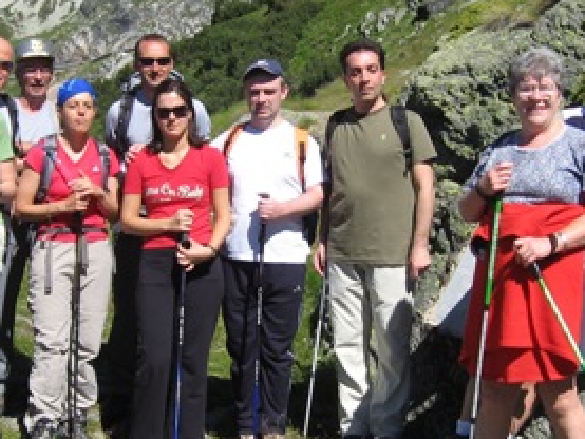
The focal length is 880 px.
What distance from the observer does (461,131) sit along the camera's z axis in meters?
9.04

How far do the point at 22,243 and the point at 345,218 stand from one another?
314 centimetres

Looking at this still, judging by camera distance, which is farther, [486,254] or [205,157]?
[205,157]

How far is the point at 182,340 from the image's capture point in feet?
25.0

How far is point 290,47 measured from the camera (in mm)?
57877

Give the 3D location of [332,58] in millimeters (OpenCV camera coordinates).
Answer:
(1955, -7924, 43118)

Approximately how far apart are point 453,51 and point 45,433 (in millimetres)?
5663

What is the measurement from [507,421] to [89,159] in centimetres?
408

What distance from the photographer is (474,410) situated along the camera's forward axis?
20.9ft

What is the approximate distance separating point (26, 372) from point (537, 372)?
6.22 m

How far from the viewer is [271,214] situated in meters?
7.45

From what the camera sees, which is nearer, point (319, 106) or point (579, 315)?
point (579, 315)

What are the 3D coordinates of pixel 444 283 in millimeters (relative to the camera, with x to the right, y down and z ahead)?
(1443, 608, 8491)

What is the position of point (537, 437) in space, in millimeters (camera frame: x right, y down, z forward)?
(1912, 1705, 7050)

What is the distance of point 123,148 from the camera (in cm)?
832

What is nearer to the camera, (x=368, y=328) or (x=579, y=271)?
(x=579, y=271)

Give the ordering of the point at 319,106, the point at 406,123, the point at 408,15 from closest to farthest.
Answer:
1. the point at 406,123
2. the point at 319,106
3. the point at 408,15

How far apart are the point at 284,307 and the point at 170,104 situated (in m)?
2.04

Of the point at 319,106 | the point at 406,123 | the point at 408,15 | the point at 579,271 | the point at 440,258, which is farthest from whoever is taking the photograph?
the point at 408,15

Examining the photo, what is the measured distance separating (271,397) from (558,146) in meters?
3.58

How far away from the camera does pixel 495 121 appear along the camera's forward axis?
880cm

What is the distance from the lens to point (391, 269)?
7527 mm

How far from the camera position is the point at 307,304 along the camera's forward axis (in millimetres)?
12143
